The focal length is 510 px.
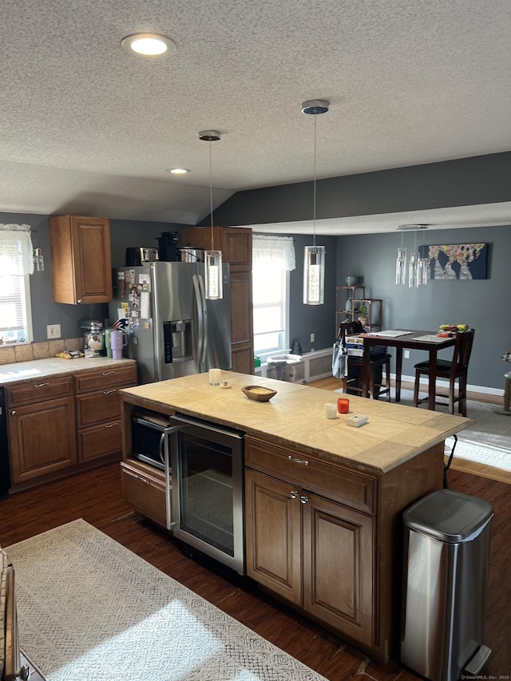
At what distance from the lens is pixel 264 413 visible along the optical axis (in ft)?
8.98

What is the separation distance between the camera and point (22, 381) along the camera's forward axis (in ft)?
12.5

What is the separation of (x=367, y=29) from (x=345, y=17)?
0.37 ft

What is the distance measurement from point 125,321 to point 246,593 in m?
2.75

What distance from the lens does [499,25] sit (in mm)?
1481

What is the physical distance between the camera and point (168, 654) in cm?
223

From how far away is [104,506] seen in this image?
3.64 metres

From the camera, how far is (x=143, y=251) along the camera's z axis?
183 inches

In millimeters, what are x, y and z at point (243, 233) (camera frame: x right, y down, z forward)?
(-127, -1096, 5246)

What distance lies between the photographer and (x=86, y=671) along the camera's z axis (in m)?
2.14

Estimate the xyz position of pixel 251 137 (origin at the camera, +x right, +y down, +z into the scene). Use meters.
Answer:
(-0.02, -1.13, 2.84)

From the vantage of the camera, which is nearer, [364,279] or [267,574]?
[267,574]

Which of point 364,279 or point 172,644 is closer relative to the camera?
point 172,644

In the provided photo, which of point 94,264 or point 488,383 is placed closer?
point 94,264

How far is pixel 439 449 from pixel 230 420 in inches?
40.0

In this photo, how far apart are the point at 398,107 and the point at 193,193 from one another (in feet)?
9.29

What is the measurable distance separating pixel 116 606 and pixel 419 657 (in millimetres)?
1438

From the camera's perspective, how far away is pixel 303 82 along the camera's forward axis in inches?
77.4

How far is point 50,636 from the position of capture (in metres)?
2.35

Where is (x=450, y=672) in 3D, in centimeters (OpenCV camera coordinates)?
(78, 132, 203)

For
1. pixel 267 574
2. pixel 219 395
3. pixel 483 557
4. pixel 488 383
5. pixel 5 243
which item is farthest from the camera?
pixel 488 383

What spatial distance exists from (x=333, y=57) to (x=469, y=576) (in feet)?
6.56

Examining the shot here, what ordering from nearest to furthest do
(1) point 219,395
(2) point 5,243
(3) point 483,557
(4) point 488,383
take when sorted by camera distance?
(3) point 483,557, (1) point 219,395, (2) point 5,243, (4) point 488,383
